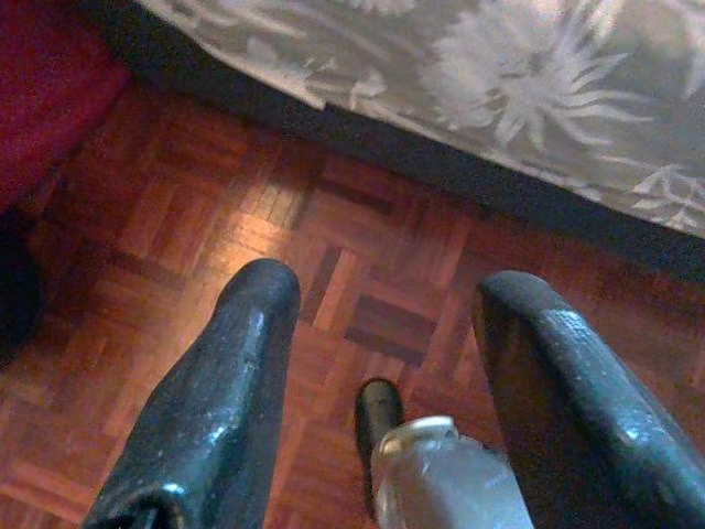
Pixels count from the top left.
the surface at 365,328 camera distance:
67.0 centimetres.
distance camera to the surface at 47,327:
66.5 centimetres.
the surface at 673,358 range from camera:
67.7 centimetres.
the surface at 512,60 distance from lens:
35.7 centimetres.
